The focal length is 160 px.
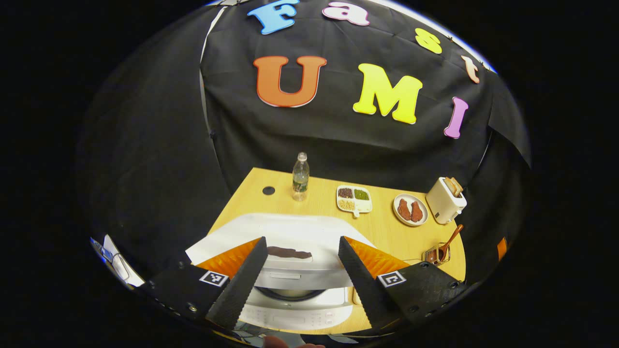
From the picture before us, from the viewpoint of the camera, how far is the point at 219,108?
2.035 ft

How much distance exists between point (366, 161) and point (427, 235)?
0.527 meters

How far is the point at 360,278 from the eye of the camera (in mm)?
84

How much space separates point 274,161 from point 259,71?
537mm

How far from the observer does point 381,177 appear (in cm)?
81.4

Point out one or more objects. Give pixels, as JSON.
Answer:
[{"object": "white rice cooker", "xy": [295, 309]}]

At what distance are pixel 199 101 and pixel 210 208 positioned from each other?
72.2 centimetres

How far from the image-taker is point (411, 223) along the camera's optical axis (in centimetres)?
50.4

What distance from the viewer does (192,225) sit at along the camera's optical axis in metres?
0.698

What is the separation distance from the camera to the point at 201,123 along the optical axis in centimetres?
60.9

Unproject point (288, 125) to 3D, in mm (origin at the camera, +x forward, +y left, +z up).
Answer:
(692, 98, 274)

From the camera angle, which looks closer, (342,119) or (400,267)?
(400,267)

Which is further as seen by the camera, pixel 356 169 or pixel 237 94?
pixel 356 169

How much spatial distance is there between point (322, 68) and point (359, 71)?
0.163 meters

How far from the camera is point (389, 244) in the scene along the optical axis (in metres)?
0.447

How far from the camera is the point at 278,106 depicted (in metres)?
0.639

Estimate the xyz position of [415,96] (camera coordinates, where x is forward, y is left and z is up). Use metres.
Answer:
(0.506, -0.504, 0.431)

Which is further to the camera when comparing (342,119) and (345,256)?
(342,119)
